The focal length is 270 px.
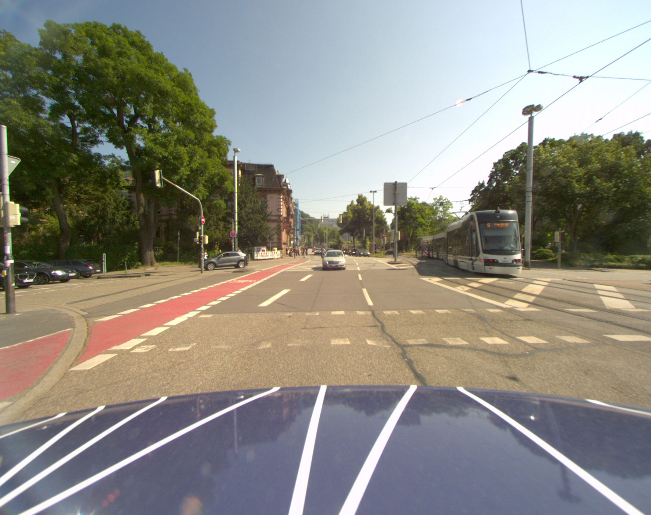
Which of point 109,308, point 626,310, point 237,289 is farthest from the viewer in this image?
point 237,289

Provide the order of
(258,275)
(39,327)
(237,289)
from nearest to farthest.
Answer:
(39,327) → (237,289) → (258,275)

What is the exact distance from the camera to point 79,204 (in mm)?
38568

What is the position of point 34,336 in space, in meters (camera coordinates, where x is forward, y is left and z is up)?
(5.50, 6.03, -1.62)

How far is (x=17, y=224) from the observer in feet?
22.2

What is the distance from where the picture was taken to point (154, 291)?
11643 millimetres

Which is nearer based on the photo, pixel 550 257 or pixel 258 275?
pixel 258 275

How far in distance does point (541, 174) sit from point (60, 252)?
45719 mm

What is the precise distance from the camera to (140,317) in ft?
22.8

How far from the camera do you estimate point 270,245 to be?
39.0 m

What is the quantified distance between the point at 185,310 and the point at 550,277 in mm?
19173

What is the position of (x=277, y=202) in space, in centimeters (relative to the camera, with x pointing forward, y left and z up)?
(3876, 705, 808)

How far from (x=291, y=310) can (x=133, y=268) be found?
23505 millimetres

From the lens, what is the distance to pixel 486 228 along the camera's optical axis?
13806 millimetres

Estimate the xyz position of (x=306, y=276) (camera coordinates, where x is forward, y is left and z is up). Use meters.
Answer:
(16.42, 1.19, -1.16)

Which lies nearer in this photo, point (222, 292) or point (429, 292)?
point (429, 292)

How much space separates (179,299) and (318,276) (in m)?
8.04

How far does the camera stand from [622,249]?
3524 centimetres

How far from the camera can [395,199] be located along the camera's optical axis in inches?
1048

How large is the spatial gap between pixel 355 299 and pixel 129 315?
6.57m

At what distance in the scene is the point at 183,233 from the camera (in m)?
27.6

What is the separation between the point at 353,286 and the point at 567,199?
27.0 metres

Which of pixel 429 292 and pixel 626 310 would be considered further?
pixel 429 292
